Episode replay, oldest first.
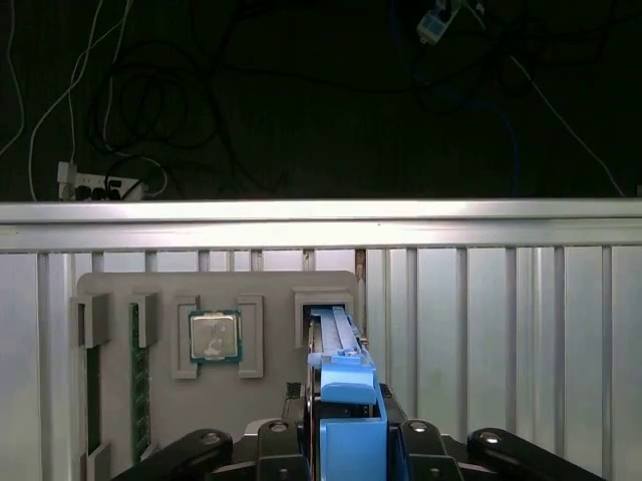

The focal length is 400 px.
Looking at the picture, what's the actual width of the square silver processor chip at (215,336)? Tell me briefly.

Close to 35 mm.

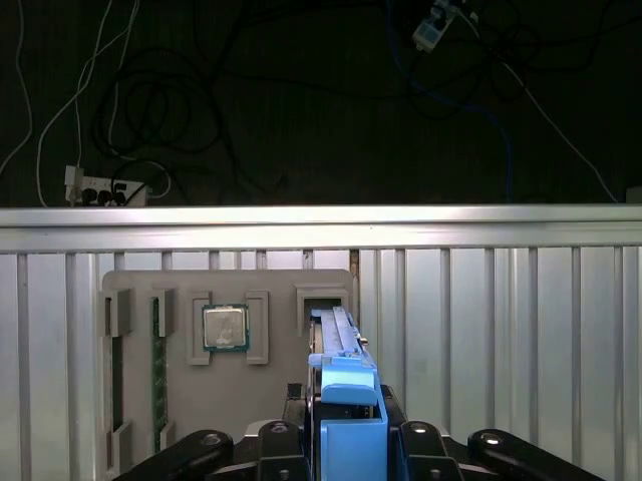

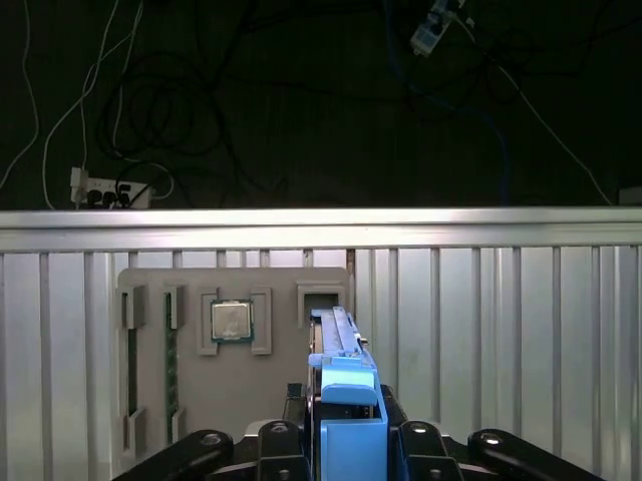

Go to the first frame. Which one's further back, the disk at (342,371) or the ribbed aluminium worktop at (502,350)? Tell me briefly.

The ribbed aluminium worktop, it's more distant.

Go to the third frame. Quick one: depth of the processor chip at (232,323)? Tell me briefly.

344 mm.

